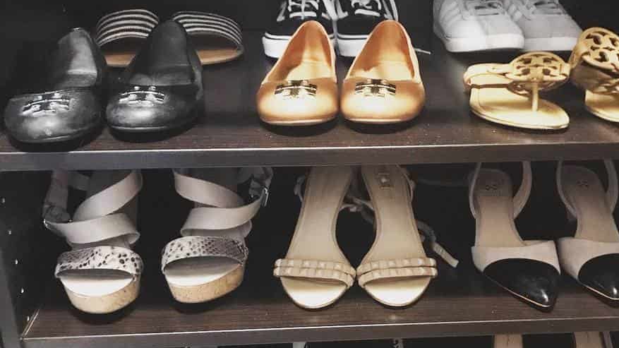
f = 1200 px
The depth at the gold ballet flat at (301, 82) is 3.9 feet.
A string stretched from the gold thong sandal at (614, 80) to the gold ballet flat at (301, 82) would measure 1.0 feet.
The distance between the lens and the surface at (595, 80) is 3.9 feet.
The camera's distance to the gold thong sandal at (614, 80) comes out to 3.9 feet.
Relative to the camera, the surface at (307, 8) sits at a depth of 4.3 feet.
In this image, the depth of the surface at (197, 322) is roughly 4.0 feet.
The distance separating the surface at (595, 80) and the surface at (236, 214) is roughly 1.3 feet.
